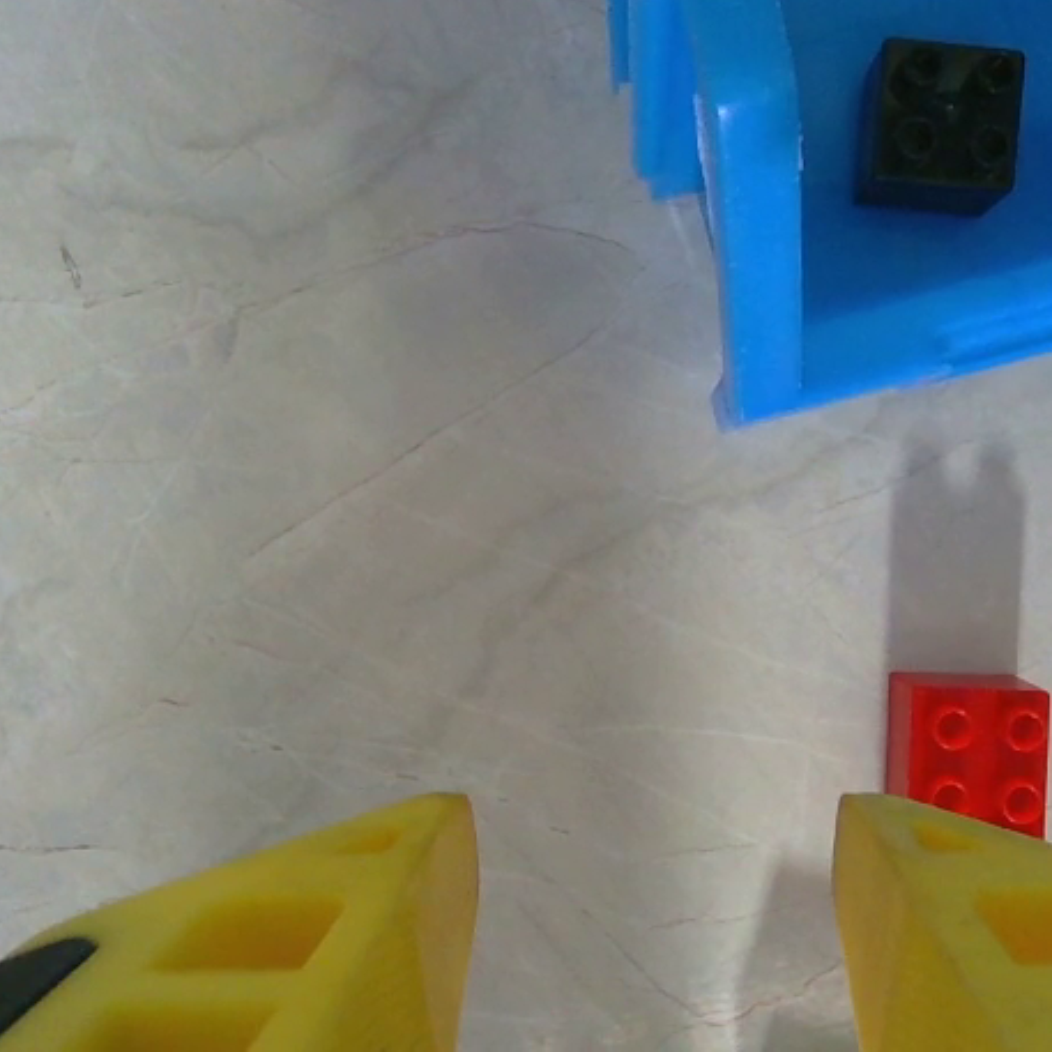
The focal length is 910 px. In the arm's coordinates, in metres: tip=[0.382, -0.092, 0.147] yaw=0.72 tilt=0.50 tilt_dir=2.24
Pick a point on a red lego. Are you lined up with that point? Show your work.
Red lego: at (970, 735)
Spot straight below the gripper: (635, 674)
Gap right in the image: about 0.072 m
Gap up in the image: about -0.011 m
Image right, in the arm's axes = (cos(yaw), sin(yaw)) = (cos(0.72), sin(0.72)) = (0.752, 0.659)
Image up, in the arm's axes = (-sin(yaw), cos(yaw)) = (-0.659, 0.752)
Move = gap right * image right + gap up * image up = 0.072 * (0.752, 0.659) + (-0.011) * (-0.659, 0.752) = (0.061, 0.039) m
Goal = tip + move = (0.382, -0.092) + (0.061, 0.039) = (0.443, -0.053) m
Distance to move = sqrt(0.061^2 + 0.039^2) = 0.072 m
Lined up (within 0.02 m)? 0.072 >= 0.02, so no
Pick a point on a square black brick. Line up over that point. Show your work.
Square black brick: at (940, 107)
Spot straight below the gripper: (635, 674)
Gap right in the image: about 0.067 m
Gap up in the image: about 0.128 m
Image right, in the arm's axes = (cos(yaw), sin(yaw)) = (cos(0.72), sin(0.72)) = (0.752, 0.659)
Image up, in the arm's axes = (-sin(yaw), cos(yaw)) = (-0.659, 0.752)
Move = gap right * image right + gap up * image up = 0.067 * (0.752, 0.659) + 0.128 * (-0.659, 0.752) = (-0.034, 0.140) m
Goal = tip + move = (0.382, -0.092) + (-0.034, 0.140) = (0.348, 0.048) m
Distance to move = sqrt((-0.034)^2 + 0.140^2) = 0.144 m
Already lined up (within 0.02 m)? 0.144 >= 0.02, so no
